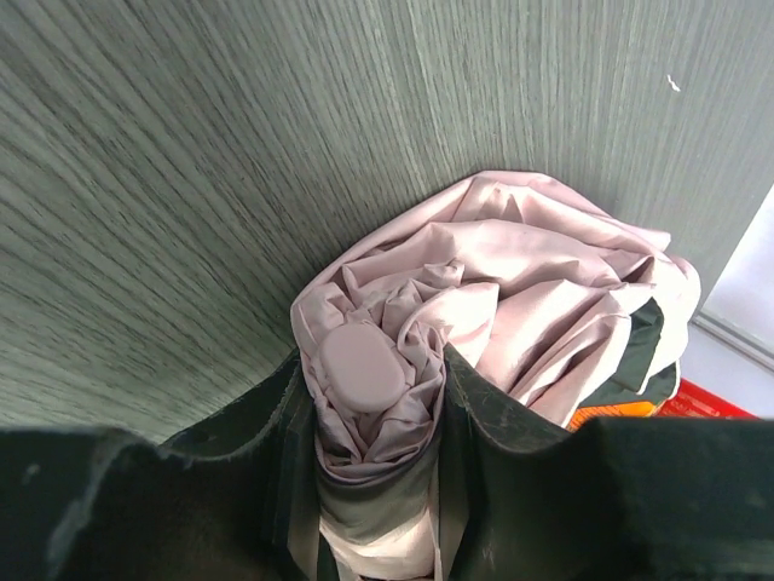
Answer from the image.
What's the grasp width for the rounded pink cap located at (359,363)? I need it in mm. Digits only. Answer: 17
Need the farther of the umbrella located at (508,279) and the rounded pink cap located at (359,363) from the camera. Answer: umbrella
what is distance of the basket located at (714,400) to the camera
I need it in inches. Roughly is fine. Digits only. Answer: 21
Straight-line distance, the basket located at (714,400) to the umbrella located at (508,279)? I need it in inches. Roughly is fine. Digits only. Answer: 20
